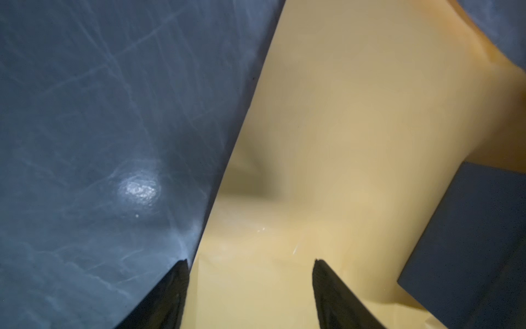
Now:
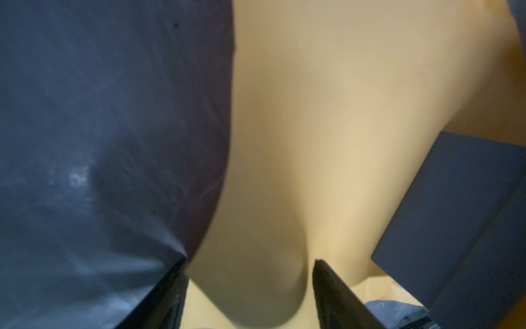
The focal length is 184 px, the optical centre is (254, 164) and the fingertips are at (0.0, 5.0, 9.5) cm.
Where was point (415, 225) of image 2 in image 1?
[439, 248]
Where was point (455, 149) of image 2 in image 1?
[478, 178]
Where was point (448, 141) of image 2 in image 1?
[471, 170]
